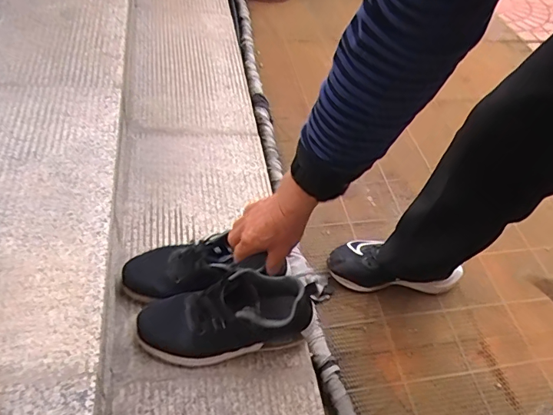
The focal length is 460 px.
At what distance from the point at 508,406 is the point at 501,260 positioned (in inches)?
12.59

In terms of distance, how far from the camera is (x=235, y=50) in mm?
1299

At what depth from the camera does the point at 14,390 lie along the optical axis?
520mm

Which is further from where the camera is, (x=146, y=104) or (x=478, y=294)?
(x=146, y=104)

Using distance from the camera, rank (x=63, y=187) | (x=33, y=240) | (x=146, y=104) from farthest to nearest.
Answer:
(x=146, y=104)
(x=63, y=187)
(x=33, y=240)

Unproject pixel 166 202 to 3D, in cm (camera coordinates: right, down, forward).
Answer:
(-21.3, -1.0, 88.1)

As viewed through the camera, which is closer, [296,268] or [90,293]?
[90,293]

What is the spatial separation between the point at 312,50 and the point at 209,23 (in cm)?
43.2

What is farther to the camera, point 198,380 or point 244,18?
point 244,18

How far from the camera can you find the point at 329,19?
1761 mm

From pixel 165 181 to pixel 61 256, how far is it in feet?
1.005

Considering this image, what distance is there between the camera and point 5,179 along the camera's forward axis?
723 mm

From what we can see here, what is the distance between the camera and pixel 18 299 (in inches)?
23.21

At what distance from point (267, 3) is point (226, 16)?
355 millimetres

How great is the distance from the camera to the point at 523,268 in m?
1.009

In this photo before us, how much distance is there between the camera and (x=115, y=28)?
1.055m

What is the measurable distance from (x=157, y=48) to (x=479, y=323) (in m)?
1.038

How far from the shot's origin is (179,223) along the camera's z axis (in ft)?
2.794

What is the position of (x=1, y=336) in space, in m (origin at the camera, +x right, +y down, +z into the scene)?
(-0.335, 0.158, 0.558)

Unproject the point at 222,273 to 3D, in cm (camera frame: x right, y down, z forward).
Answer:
(-8.1, 9.9, 68.1)

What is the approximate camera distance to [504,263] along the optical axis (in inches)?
39.86

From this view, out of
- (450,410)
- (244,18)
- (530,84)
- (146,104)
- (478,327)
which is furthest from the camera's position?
(244,18)

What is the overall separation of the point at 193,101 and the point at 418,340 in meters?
0.734
